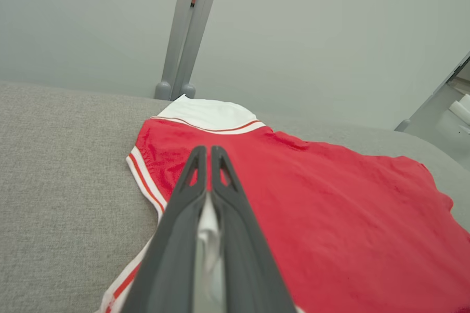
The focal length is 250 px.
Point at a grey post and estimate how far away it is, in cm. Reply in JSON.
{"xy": [189, 23], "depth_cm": 58.9}
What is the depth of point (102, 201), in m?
0.209
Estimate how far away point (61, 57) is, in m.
0.570
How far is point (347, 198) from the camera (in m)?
0.282
